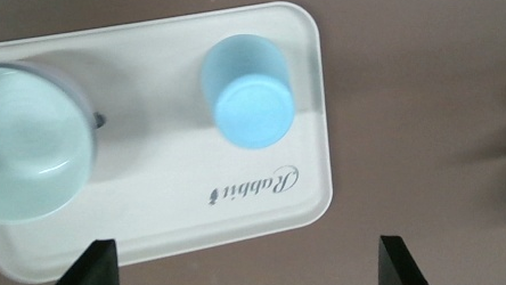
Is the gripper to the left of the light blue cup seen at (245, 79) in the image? no
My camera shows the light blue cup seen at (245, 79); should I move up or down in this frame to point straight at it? up
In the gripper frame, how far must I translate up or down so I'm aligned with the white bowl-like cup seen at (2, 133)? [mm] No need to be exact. 3 up
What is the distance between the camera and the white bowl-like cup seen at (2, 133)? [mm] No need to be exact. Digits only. 345
